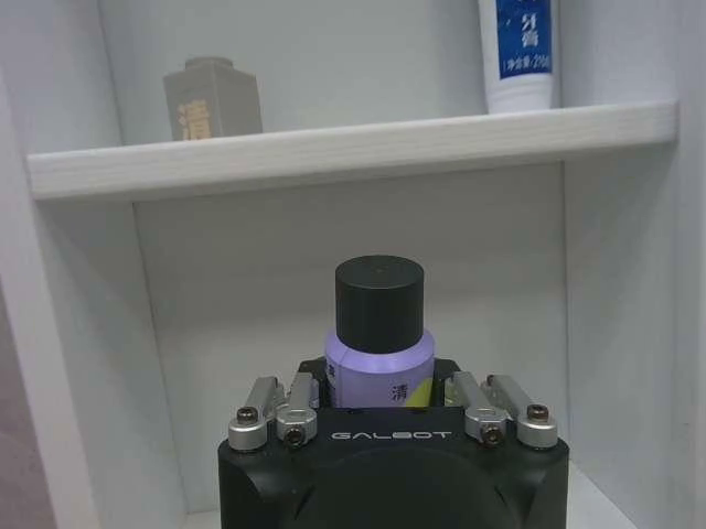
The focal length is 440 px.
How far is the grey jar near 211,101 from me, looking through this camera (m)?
around 0.20 m
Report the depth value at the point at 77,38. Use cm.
around 21 cm
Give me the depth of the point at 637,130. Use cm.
around 18 cm
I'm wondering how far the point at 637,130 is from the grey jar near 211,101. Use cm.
around 19 cm
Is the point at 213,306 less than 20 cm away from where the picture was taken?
no
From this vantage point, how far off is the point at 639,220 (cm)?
around 21 cm
